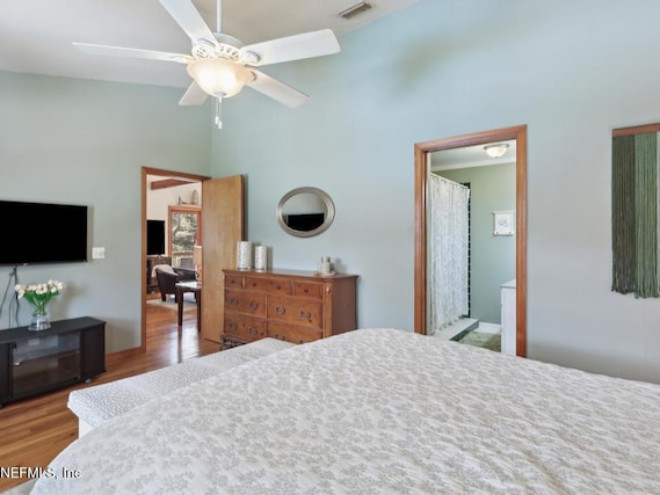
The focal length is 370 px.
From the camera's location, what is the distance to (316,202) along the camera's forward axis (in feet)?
12.3

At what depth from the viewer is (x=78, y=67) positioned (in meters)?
3.21

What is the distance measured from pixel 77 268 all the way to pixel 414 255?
3170mm

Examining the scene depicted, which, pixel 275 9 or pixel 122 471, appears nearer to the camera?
pixel 122 471

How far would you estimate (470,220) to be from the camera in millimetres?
5588

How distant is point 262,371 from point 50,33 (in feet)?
9.61

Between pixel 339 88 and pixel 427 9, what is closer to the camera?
pixel 427 9

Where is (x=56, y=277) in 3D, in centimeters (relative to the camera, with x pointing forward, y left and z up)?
(335, 253, -28)

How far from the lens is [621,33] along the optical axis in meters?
2.25

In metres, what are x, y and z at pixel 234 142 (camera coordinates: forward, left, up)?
(4.47, 1.17, 1.29)

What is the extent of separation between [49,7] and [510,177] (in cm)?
528

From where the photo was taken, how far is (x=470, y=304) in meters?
5.46

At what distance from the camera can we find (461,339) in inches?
181

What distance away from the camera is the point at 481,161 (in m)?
5.37

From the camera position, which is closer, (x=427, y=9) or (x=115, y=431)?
(x=115, y=431)

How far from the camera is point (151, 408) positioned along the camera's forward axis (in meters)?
1.09

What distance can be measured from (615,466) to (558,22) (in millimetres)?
2664

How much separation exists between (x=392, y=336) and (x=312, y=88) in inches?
111

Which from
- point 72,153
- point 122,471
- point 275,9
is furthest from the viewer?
point 72,153

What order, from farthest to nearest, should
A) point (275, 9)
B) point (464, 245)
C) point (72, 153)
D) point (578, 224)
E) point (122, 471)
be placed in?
point (464, 245)
point (72, 153)
point (275, 9)
point (578, 224)
point (122, 471)

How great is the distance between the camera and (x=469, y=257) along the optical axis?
18.2ft

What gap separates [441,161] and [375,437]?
4980mm

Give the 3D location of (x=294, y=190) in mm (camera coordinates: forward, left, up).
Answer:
(3897, 384, 604)
